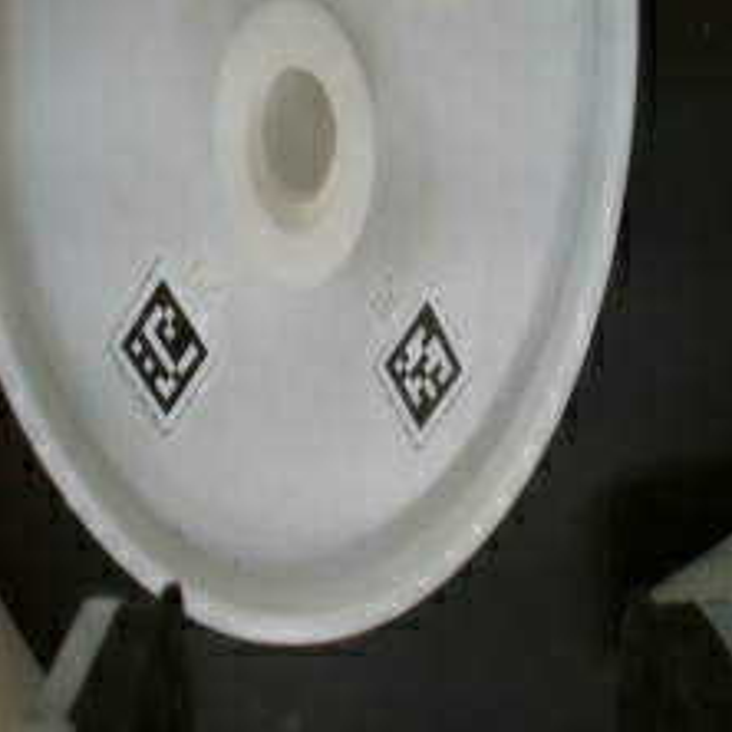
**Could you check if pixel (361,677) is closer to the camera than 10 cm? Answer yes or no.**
no

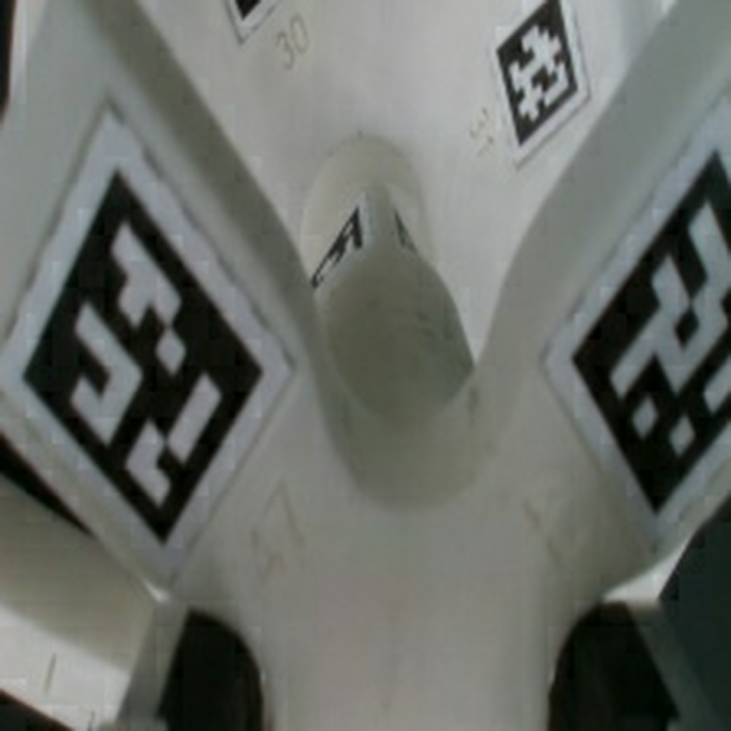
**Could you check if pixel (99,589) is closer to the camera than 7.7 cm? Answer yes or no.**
no

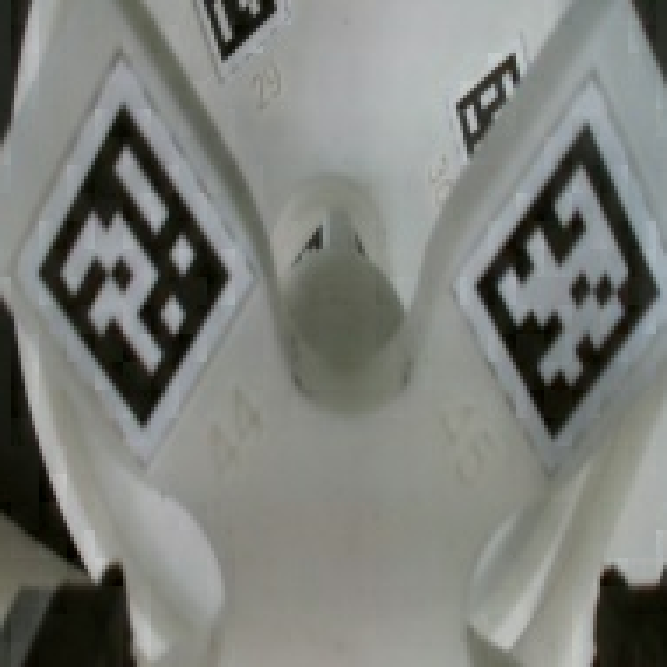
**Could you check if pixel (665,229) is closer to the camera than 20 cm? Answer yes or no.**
yes

